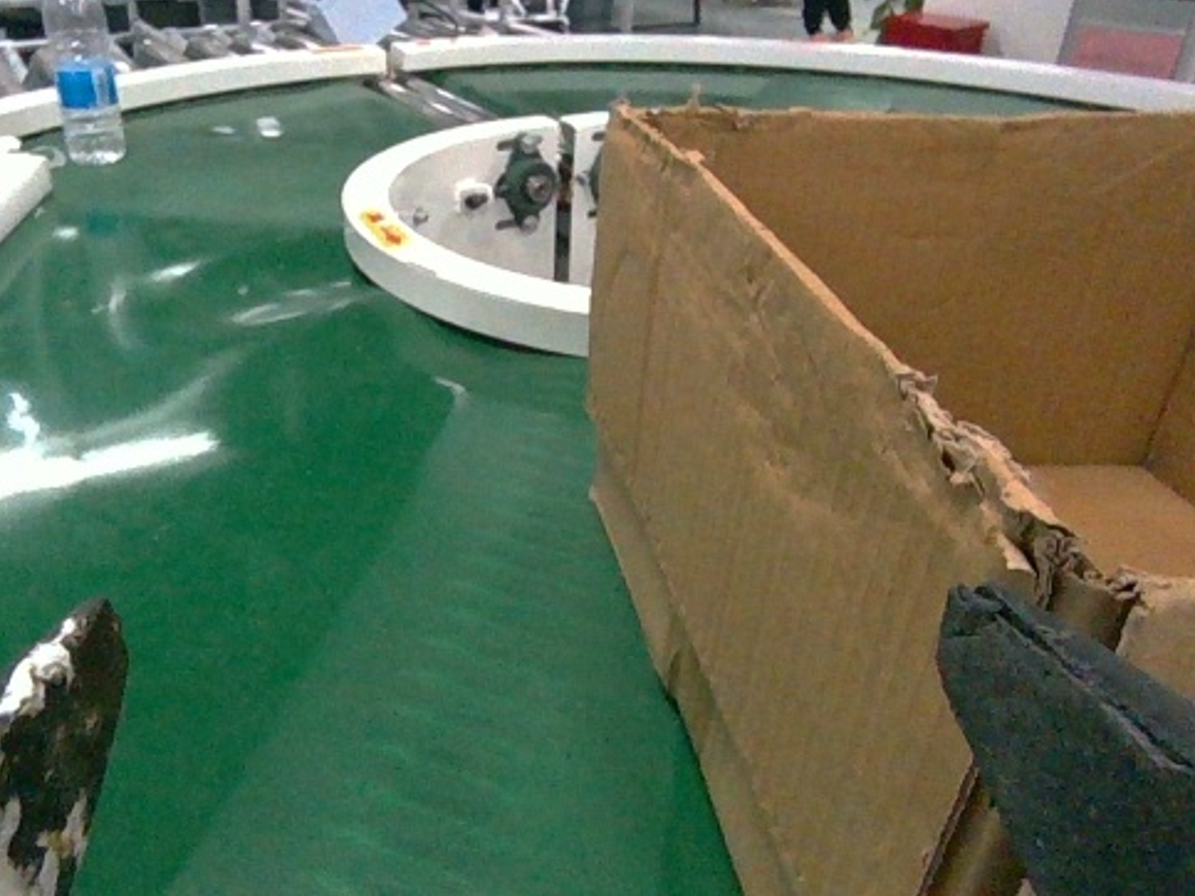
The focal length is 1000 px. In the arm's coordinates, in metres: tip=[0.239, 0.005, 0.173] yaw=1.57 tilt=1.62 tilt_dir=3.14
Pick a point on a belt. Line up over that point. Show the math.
Belt: at (261, 530)
Spot straight below the gripper: below the picture
Gap right in the picture ~ -0.103 m
Gap up in the picture ~ 0.334 m
Picture right, in the arm's axes = (cos(yaw), sin(yaw)) = (cos(1.57), sin(1.57)) = (0.001, 1.000)
Picture up, in the arm's axes = (-sin(yaw), cos(yaw)) = (-1.000, 0.001)
Move = gap right * picture right + gap up * picture up = -0.103 * (0.001, 1.000) + 0.334 * (-1.000, 0.001) = (-0.334, -0.103) m
New position = tip + move = (0.239, 0.005) + (-0.334, -0.103) = (-0.095, -0.098) m
Length of the move = sqrt((-0.334)**2 + (-0.103)**2) = 0.350 m
Lined up already (within 0.02 m)? 0.350 >= 0.02, so no
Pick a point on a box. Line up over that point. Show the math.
Box: at (807, 404)
Spot straight below the gripper: below the picture
Gap right in the picture ~ 0.079 m
Gap up in the picture ~ 0.136 m
Picture right, in the arm's axes = (cos(yaw), sin(yaw)) = (cos(1.57), sin(1.57)) = (0.001, 1.000)
Picture up, in the arm's axes = (-sin(yaw), cos(yaw)) = (-1.000, 0.001)
Move = gap right * picture right + gap up * picture up = 0.079 * (0.001, 1.000) + 0.136 * (-1.000, 0.001) = (-0.136, 0.079) m
New position = tip + move = (0.239, 0.005) + (-0.136, 0.079) = (0.103, 0.084) m
Length of the move = sqrt((-0.136)**2 + 0.079**2) = 0.157 m
Lined up already (within 0.02 m)? 0.157 >= 0.02, so no
